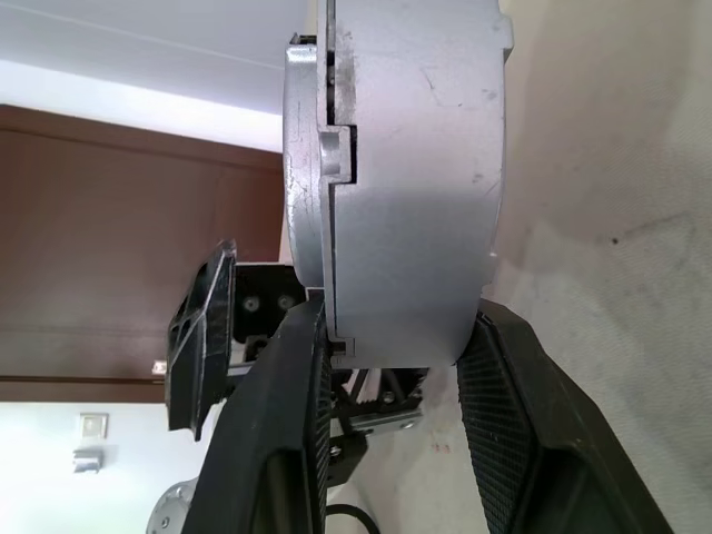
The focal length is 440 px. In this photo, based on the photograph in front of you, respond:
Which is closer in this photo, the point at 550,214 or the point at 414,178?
the point at 414,178

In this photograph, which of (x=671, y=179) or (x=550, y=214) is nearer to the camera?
(x=671, y=179)

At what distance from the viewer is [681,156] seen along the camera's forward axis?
0.102 m

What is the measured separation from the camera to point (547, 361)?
7.0cm

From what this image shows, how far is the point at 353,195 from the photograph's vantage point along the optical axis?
70 millimetres

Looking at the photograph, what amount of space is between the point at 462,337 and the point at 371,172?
1.39 inches

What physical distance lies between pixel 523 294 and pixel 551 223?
0.025 meters

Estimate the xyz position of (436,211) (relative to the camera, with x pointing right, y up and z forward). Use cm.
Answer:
(1.4, 0.9, 7.0)

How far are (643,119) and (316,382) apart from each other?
0.108m

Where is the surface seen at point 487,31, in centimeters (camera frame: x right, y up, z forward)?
(2.2, 3.7, 6.9)

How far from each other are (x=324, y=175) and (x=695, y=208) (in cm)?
8.6

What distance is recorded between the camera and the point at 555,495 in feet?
0.200

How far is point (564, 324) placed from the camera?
128 millimetres

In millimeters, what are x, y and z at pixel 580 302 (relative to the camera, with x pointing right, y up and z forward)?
(65, -10, 124)

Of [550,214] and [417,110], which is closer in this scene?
[417,110]

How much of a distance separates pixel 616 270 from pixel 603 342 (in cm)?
1.9

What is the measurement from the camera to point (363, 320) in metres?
0.080

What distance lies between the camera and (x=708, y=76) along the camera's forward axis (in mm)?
99

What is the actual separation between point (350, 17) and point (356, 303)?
4.7 cm

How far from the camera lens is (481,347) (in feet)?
0.255

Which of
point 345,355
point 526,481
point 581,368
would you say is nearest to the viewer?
point 526,481

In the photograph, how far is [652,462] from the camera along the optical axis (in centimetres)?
9.9

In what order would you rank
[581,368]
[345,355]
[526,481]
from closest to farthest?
[526,481] < [345,355] < [581,368]
